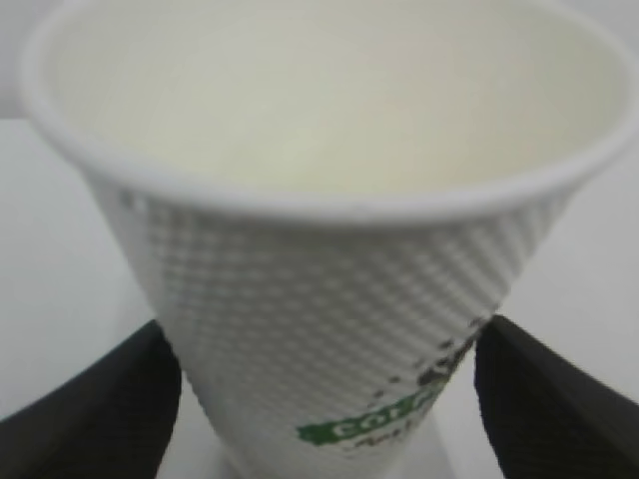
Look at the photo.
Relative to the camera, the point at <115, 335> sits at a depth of 166 mm.
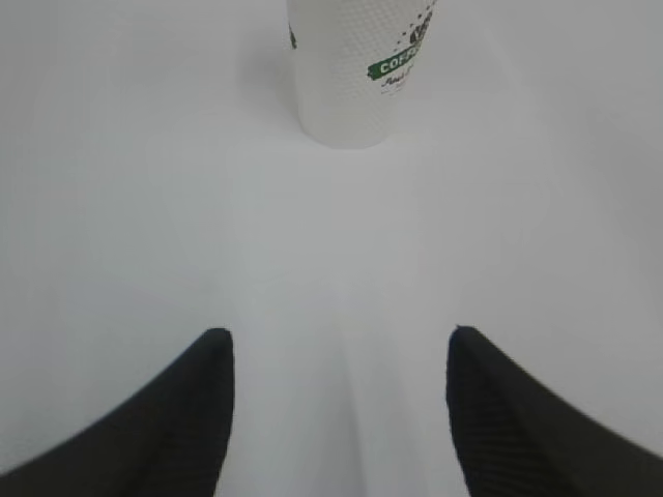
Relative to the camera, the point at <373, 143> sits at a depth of 297 mm.
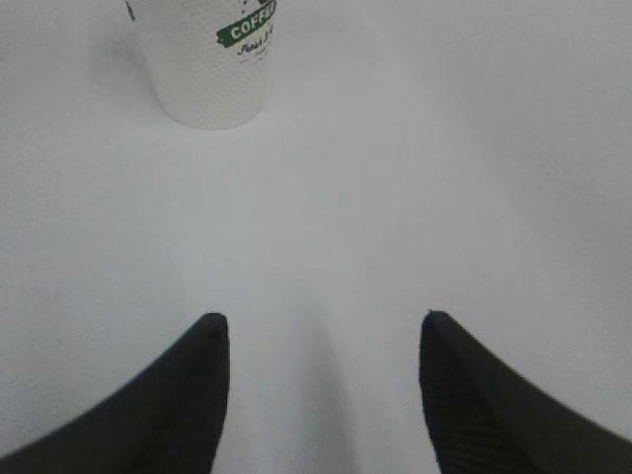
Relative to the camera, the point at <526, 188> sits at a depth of 254 mm.
